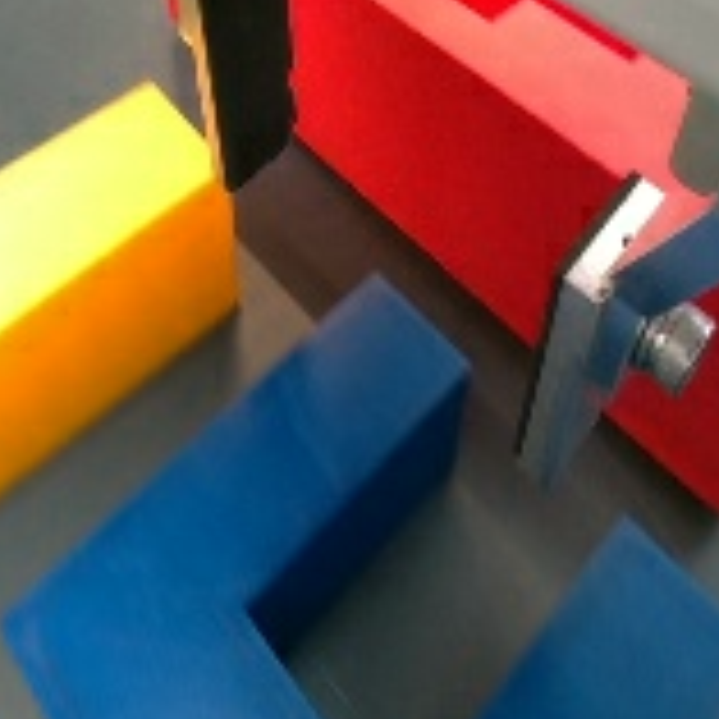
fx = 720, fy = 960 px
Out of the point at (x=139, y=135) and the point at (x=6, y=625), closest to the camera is the point at (x=6, y=625).
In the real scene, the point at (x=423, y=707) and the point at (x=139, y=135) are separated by 128 mm, point to point.
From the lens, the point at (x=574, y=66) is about 175 mm away.
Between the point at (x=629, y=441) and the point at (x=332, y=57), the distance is 116 mm.
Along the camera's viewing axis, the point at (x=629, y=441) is 187 mm out.
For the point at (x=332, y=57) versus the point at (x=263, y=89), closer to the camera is the point at (x=263, y=89).
